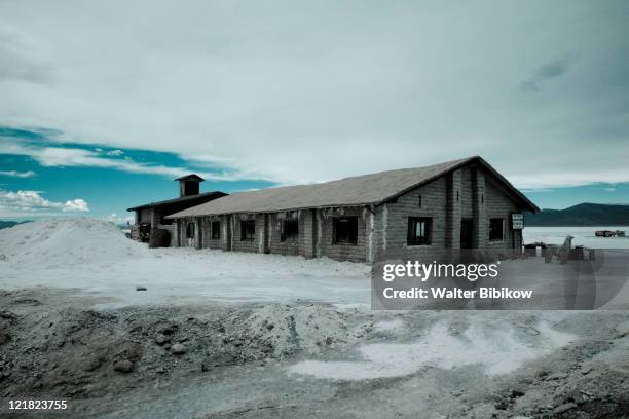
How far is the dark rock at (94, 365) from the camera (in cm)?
645.7
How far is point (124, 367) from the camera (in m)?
6.34
